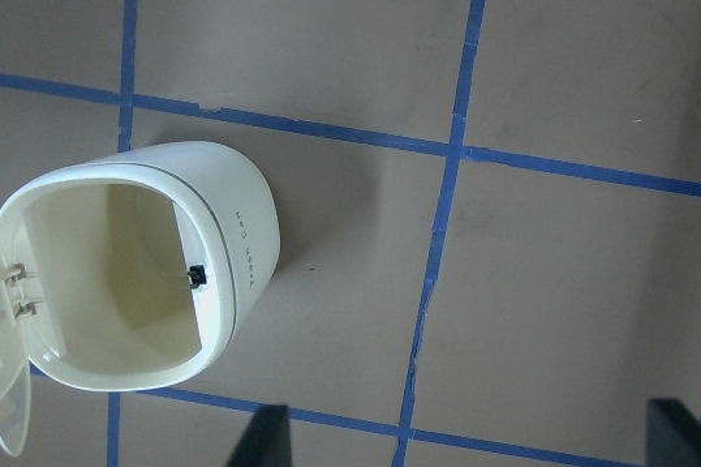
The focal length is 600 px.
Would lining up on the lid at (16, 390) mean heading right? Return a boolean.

False

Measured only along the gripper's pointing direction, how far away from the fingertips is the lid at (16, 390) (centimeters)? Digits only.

15.5

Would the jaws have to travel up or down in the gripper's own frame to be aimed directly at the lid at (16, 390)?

down

